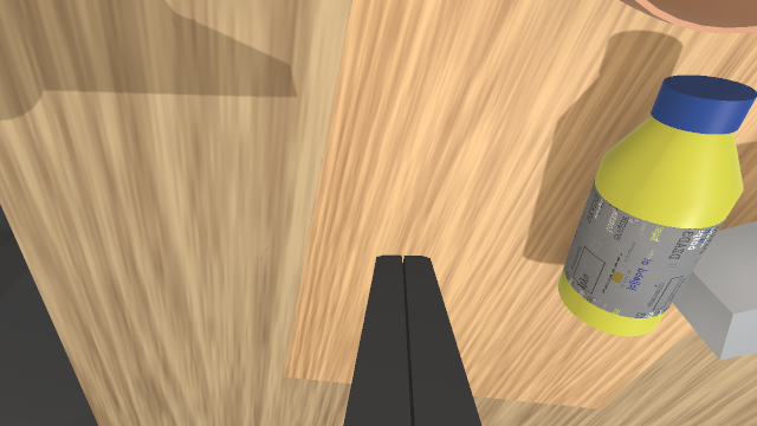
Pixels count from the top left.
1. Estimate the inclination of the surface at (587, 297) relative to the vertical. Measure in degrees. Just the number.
30
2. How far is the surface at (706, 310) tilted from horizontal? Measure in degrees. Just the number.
90
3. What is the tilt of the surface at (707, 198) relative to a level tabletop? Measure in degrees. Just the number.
28
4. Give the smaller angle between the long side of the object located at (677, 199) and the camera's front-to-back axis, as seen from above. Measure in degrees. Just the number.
1
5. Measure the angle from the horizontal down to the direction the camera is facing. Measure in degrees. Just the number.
53
